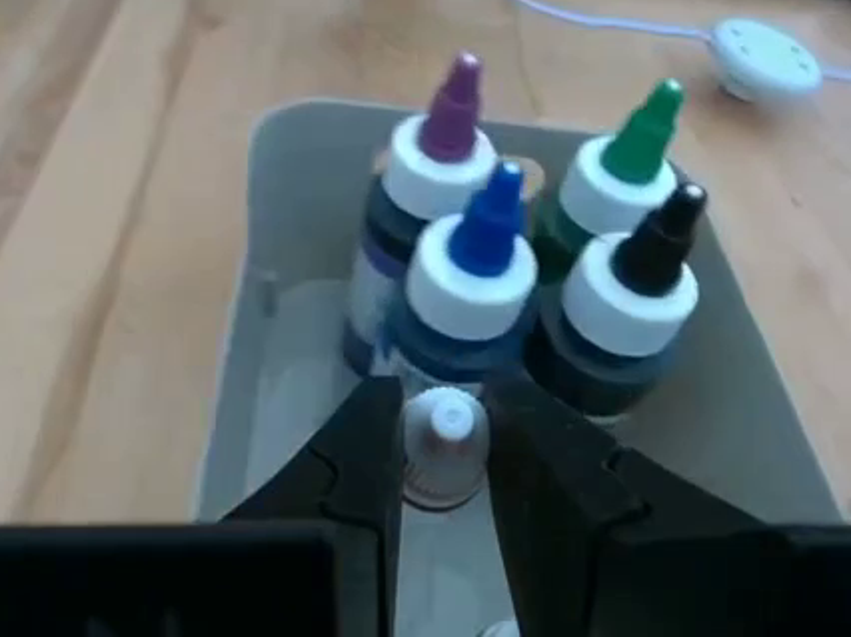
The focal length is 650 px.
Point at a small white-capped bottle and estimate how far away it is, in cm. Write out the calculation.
Position in the image: (436, 442)
Edges: (445, 386), (445, 510)
Span in pixels = 510 − 386 = 124 px
Physical span ≈ 1.9 cm
Distance from the camera = focal length × physical span ÷ span in pixels = 650 × 1.9 ÷ 124 = 10.0 cm
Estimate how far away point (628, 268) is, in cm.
13.8
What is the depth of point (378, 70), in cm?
35.9
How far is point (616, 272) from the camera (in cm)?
14.1
